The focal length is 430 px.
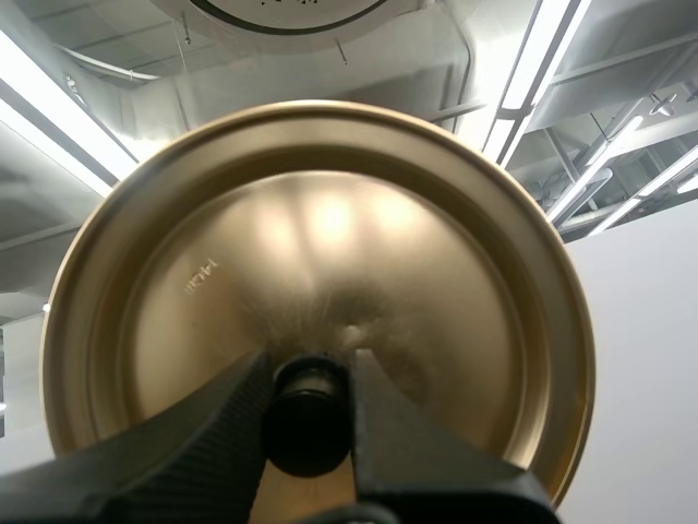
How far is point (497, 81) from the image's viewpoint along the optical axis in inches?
82.37

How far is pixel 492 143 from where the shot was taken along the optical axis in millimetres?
2335

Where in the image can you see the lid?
(317, 251)

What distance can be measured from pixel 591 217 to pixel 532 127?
276.4 cm

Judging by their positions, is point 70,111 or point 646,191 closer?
point 70,111

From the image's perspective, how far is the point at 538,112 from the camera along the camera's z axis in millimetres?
2439

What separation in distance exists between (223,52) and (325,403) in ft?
7.41

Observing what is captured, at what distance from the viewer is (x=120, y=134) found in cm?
186.2

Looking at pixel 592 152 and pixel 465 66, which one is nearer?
pixel 465 66

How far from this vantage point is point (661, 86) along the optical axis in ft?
8.45

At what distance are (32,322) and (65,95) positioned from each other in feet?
7.72

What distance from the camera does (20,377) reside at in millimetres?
2898

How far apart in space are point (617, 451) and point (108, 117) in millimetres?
2140

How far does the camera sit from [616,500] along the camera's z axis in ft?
1.36

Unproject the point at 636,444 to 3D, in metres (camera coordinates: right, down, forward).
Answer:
(0.282, 0.186, 0.424)

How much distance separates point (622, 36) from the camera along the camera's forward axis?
6.668ft

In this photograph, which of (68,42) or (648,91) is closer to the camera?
(68,42)

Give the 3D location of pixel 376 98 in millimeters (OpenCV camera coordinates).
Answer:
(95, -772, 2013)
